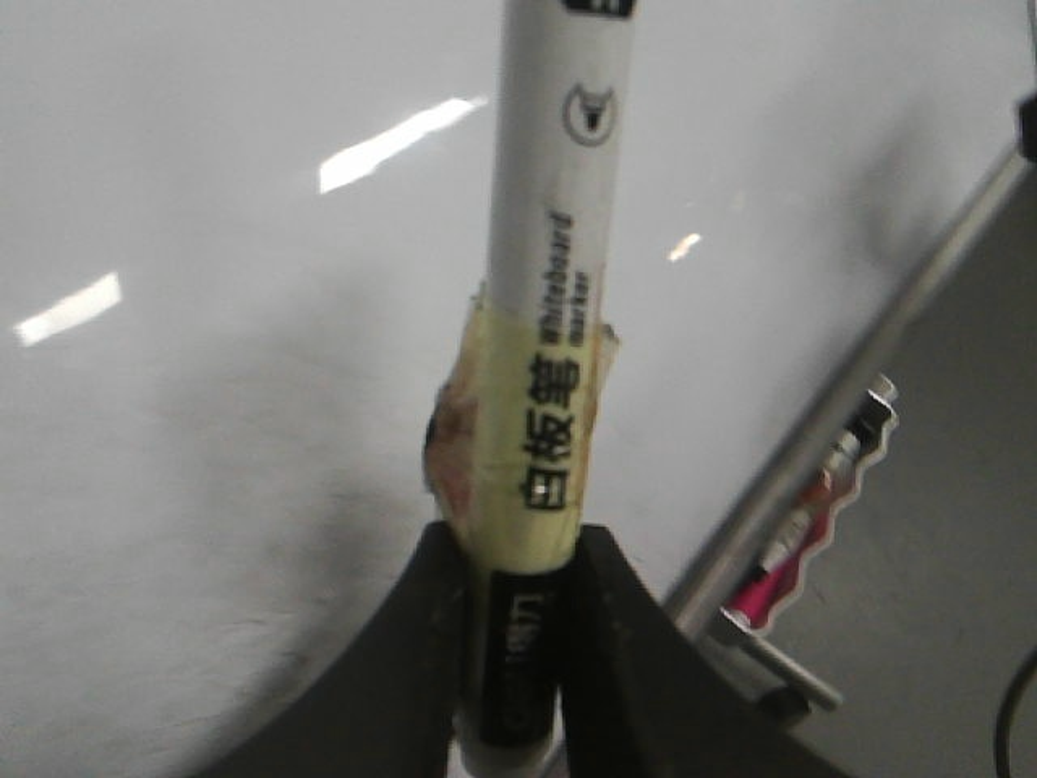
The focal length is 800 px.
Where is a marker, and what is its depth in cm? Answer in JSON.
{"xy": [567, 47], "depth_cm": 8.0}
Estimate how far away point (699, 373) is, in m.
0.23
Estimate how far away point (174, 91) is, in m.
0.13
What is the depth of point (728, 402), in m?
0.24
